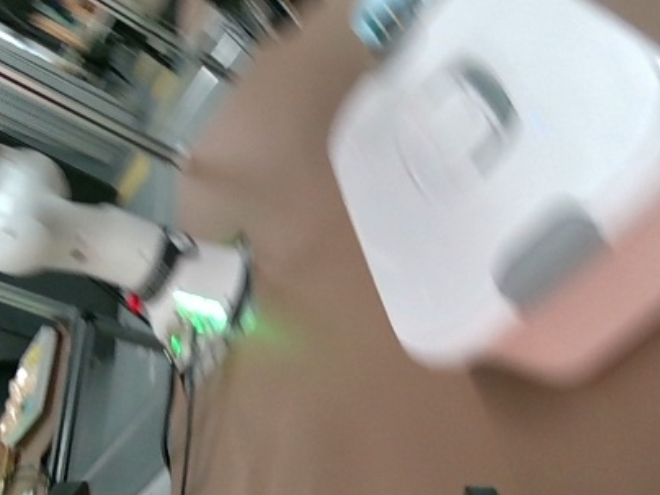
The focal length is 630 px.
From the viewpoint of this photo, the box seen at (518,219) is 39 cm away.
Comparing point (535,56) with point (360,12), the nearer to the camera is point (535,56).
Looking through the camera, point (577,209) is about 36 cm away.
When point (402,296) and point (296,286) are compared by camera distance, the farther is point (296,286).
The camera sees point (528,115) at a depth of 42 cm.
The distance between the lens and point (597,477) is 44 cm.
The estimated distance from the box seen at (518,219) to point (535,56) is 13 cm.
